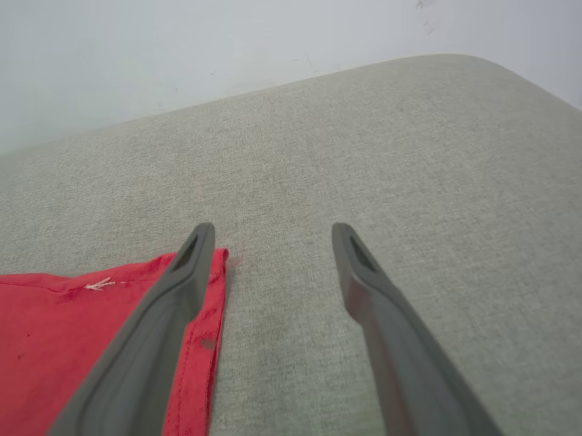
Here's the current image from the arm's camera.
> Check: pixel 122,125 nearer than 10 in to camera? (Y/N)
N
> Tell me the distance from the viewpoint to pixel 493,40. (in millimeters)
527 mm
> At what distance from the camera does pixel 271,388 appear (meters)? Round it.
0.14 m
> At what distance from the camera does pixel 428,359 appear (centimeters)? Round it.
6 cm
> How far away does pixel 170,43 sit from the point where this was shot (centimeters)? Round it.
45 cm
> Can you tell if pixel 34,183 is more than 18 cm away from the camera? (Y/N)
Y
